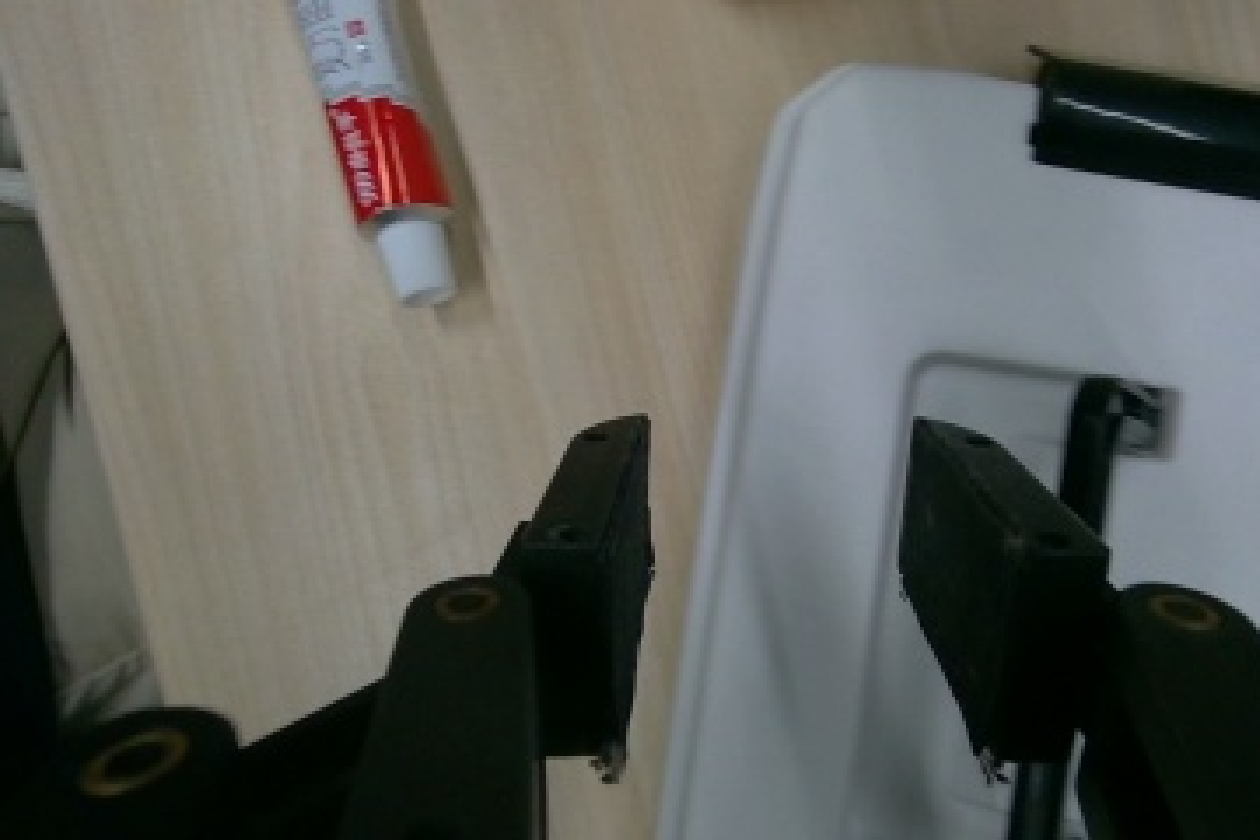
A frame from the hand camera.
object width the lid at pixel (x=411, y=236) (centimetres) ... 1.5
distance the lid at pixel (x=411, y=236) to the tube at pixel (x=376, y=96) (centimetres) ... 3.2
